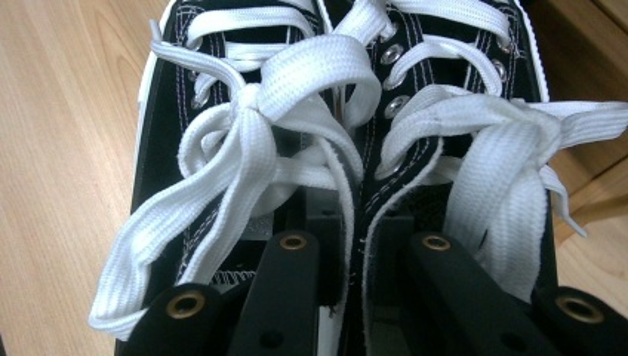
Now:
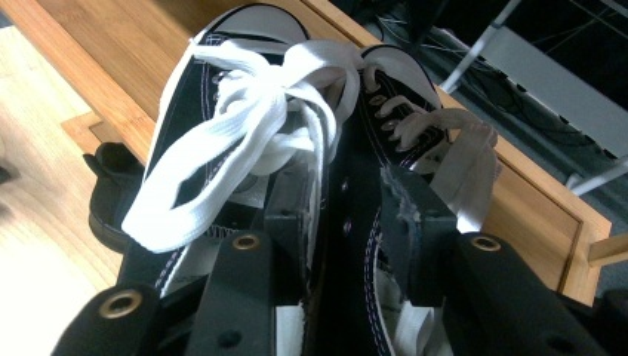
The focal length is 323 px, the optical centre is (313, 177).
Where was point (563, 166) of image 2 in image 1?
out of view
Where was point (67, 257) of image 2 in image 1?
out of view
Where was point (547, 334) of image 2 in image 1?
on the gripper
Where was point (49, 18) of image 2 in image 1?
out of view
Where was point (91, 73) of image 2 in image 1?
out of view
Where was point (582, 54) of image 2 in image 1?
out of view
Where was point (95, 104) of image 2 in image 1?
out of view
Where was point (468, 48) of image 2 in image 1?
out of view
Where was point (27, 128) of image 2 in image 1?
out of view
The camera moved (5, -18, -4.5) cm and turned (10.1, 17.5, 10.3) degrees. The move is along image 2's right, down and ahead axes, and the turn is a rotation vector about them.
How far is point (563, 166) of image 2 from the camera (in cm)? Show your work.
Same point in image 1: out of view, so can't triangulate
Depth by eye ~ 148.3 cm
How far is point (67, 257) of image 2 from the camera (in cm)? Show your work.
Same point in image 1: out of view, so can't triangulate
Depth by eye ~ 31.1 cm
